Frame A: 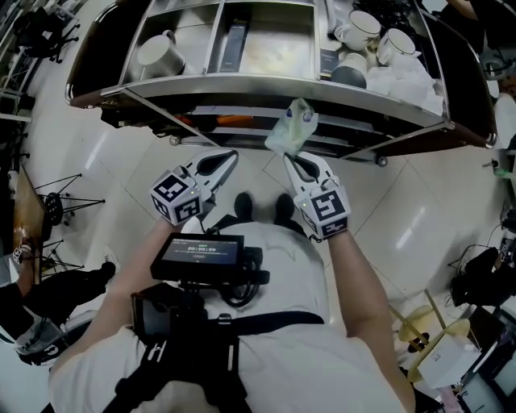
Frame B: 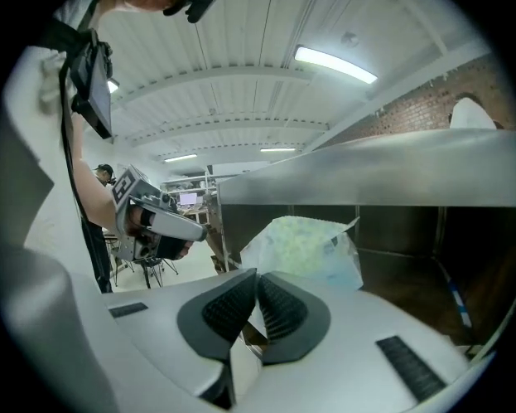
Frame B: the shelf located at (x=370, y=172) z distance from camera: 0.1 m
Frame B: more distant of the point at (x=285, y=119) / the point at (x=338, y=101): the point at (x=285, y=119)
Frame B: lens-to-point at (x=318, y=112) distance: 2.2 m
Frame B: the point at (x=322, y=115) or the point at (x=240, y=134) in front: the point at (x=322, y=115)
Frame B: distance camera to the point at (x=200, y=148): 3.5 m
